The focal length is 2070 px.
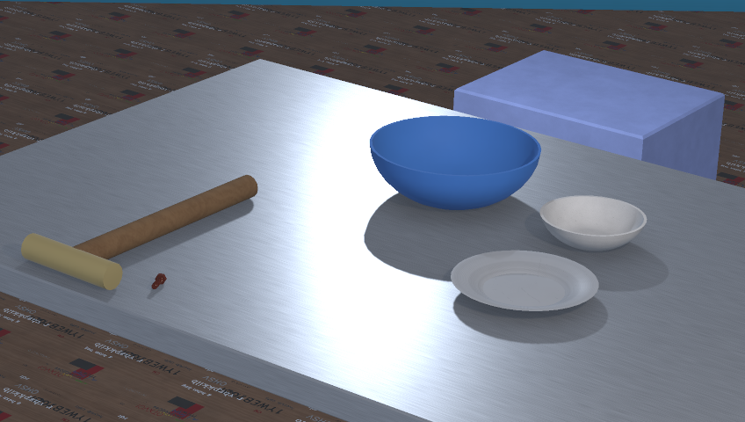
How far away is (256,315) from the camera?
1.929 metres

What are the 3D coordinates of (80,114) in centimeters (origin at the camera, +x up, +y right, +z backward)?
(21.9, -66.4, -469.8)

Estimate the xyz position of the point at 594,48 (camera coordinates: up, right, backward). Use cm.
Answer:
(41.5, 56.8, -529.2)

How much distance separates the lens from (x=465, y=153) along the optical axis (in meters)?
2.280

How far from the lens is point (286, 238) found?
6.890 ft

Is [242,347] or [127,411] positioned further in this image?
[127,411]

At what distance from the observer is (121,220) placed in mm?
2130

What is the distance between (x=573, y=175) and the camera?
229.4 centimetres

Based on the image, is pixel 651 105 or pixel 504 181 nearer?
pixel 504 181

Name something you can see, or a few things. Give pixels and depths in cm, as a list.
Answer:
- bowl [592, 221]: 215.0 cm
- plate [524, 280]: 201.4 cm

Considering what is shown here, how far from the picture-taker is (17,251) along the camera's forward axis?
204.7 centimetres

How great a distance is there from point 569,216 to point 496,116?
130.8 cm

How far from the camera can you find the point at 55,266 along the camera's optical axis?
1.993 m

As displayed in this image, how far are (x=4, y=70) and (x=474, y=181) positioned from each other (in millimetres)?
3026

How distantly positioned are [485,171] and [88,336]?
1.536 m

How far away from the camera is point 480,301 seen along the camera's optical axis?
1.938 metres

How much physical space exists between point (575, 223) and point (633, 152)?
1185 mm

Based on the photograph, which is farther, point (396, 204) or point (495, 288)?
point (396, 204)
